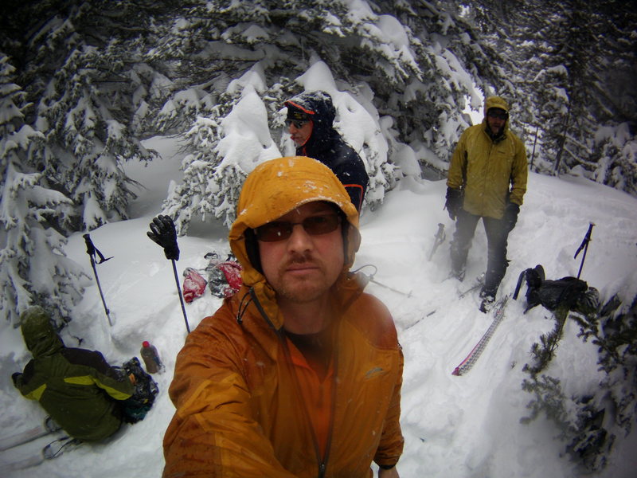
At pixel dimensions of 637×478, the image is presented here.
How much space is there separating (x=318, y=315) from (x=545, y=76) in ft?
46.2

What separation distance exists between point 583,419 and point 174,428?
2.96 m

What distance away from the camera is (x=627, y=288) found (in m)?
2.41

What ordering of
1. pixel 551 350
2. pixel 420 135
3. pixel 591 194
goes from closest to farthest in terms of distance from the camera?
pixel 551 350, pixel 591 194, pixel 420 135

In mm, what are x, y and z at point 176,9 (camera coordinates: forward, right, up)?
(8695, -4105, 6612)

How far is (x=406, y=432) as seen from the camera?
3.23 m

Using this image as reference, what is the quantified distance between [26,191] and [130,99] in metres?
7.13

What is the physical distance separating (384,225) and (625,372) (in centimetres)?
489

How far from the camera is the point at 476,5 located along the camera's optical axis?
8.55m

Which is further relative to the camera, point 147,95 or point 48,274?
point 147,95

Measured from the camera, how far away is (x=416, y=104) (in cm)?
862

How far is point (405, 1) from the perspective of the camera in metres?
7.36

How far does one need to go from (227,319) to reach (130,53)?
10.8 meters

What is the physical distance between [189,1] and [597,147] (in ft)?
52.0

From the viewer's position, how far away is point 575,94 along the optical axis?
1066 cm

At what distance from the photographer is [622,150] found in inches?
440

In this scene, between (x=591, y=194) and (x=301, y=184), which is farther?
(x=591, y=194)

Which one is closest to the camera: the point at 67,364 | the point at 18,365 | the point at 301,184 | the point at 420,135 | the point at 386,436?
the point at 301,184

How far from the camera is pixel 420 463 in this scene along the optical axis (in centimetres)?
298

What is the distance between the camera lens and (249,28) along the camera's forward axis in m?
6.59

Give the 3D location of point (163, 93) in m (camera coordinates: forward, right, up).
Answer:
(9.46, -4.87, 4.57)

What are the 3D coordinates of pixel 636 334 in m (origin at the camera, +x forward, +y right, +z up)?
(2.11, 2.23, -0.67)

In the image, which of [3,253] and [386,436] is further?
[3,253]
